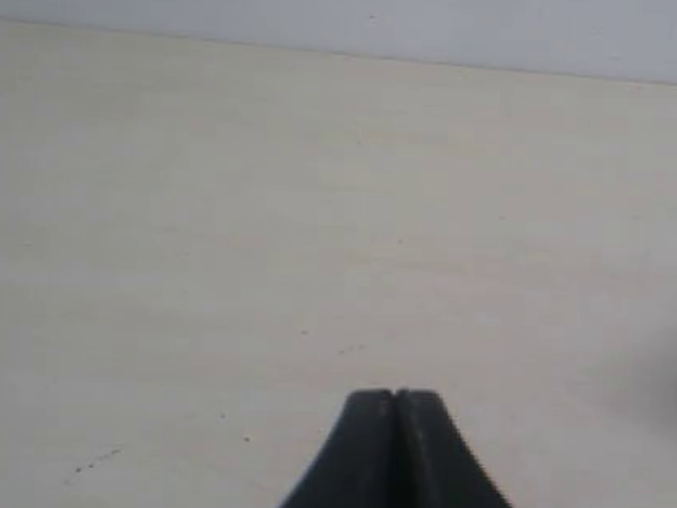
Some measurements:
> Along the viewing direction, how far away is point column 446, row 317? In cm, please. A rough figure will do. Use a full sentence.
Point column 446, row 317 lies at roughly 41 centimeters from the camera.
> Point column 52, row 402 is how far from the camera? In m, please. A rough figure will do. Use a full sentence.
Relative to the camera, point column 52, row 402 sits at a depth of 0.35 meters.
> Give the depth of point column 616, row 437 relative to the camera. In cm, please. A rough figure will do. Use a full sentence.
Seen from the camera, point column 616, row 437 lies at a depth of 35 centimeters.
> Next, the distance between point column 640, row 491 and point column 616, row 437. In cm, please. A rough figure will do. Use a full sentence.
The segment joining point column 640, row 491 and point column 616, row 437 has a length of 3 centimeters.
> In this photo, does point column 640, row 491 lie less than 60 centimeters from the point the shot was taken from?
Yes
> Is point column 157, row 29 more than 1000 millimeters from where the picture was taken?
No
